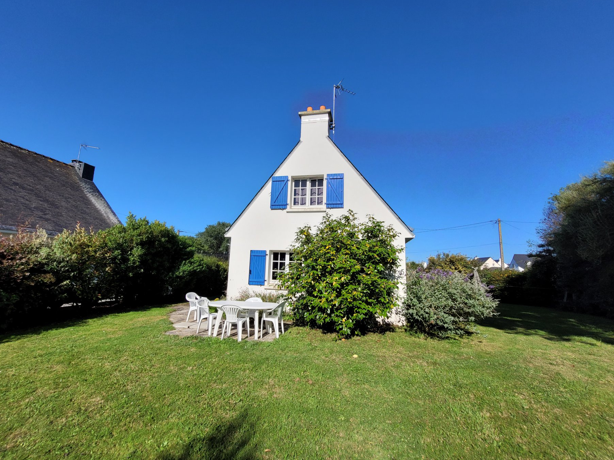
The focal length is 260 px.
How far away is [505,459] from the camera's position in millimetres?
2609

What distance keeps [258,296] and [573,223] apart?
50.3ft

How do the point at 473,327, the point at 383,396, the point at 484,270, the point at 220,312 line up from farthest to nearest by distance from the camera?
1. the point at 484,270
2. the point at 473,327
3. the point at 220,312
4. the point at 383,396

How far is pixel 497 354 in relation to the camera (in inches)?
228

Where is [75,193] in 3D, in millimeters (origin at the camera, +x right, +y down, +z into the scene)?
(-13783, -2208, 15876)

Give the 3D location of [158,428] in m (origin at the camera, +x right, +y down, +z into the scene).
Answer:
(-1.61, 2.15, 2.92)

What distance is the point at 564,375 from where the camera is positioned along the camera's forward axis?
15.4ft

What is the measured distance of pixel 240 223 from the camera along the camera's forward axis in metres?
9.59

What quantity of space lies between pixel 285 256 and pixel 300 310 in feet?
7.10

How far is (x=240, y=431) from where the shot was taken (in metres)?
2.94

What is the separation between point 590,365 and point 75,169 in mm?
25432

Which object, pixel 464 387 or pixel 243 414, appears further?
pixel 464 387

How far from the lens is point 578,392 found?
401 cm

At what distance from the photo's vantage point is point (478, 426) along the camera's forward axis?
3.12m

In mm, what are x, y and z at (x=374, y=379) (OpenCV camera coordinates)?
(1112, 2437, 4346)

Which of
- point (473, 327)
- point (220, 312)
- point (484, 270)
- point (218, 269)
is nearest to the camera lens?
point (220, 312)

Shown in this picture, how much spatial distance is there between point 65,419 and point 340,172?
8251 millimetres

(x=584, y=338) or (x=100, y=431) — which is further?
(x=584, y=338)

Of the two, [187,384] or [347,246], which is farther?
[347,246]

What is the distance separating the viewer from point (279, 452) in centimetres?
263

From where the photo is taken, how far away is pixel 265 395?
12.2 ft

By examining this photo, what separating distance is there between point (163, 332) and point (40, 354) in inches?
86.0

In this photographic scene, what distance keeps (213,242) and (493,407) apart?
43.8 m
